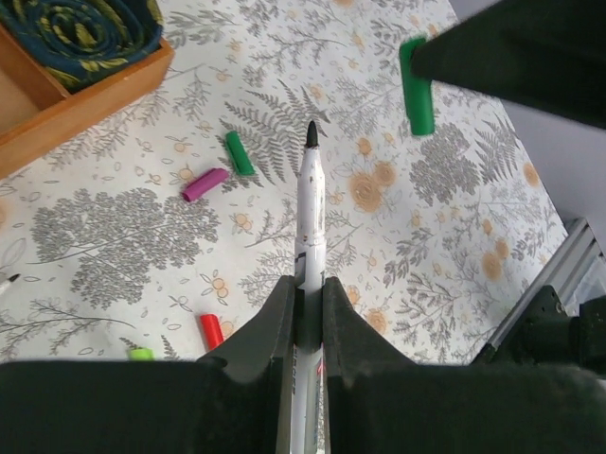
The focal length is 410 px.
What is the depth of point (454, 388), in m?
0.033
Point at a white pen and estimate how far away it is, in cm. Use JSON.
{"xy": [310, 240], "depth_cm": 12.2}
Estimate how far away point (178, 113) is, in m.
0.352
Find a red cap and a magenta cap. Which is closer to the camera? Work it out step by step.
Red cap: at (209, 322), depth ≈ 31.3 cm
Magenta cap: at (215, 175), depth ≈ 34.6 cm
Comparison: 31.3 < 34.6
Answer: red cap
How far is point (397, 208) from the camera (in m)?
0.471
